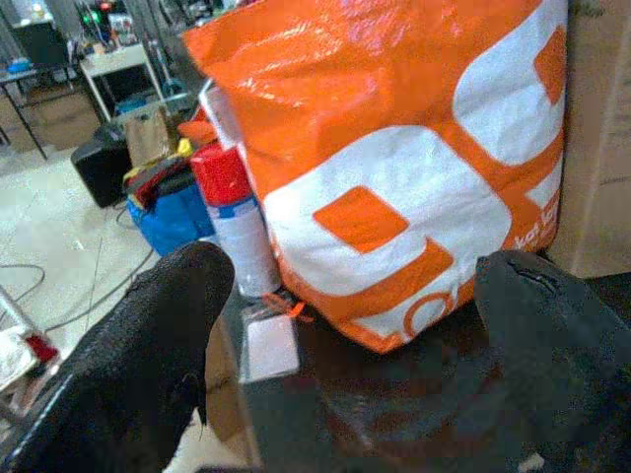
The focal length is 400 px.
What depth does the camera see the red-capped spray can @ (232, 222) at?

Maybe 444 mm.

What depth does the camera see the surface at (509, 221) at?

Maybe 387 mm.

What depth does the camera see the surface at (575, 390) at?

Maybe 65 mm.

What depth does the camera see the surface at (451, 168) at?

Maybe 341 mm.

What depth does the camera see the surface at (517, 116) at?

Maybe 339 mm.

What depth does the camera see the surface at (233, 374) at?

Maybe 430 mm.

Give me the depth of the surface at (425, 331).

It's roughly 428 mm from the lens.

